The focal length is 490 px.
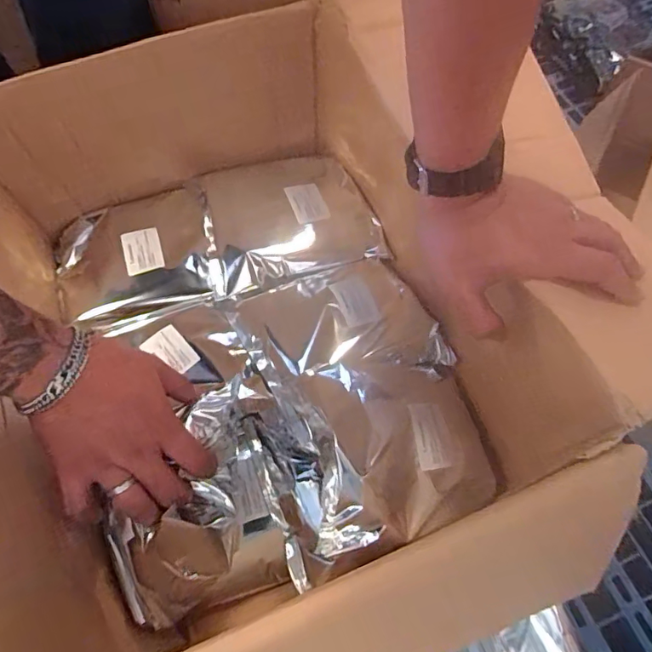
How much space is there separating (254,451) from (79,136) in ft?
1.217

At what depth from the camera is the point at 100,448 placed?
1.150ft

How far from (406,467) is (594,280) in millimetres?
210

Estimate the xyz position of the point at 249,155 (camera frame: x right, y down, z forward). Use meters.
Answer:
(-0.094, -0.211, 0.609)

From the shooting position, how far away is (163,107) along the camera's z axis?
53.0 centimetres

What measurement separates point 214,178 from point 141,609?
17.81 inches

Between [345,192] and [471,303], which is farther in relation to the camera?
[345,192]

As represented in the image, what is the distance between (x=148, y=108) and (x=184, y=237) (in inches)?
5.52

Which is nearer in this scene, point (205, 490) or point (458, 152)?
point (458, 152)

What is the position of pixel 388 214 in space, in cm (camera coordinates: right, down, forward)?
(7.1, -12.7, 56.0)

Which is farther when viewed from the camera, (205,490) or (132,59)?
(132,59)

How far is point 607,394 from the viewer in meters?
0.304

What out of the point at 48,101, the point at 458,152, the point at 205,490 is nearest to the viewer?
the point at 458,152

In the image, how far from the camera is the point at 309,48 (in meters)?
0.499

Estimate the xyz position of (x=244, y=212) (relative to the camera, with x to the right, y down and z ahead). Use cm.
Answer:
(-9.4, -13.2, 57.1)

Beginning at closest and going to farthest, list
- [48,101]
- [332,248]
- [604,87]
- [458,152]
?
1. [458,152]
2. [48,101]
3. [332,248]
4. [604,87]

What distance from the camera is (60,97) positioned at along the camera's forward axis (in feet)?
1.566

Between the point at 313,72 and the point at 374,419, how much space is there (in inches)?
14.45

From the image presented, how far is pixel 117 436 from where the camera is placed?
34.9cm

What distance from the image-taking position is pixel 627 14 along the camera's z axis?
0.979 m

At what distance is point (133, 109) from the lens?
517 millimetres

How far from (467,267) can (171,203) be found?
40.0cm

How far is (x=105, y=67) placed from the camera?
482 mm
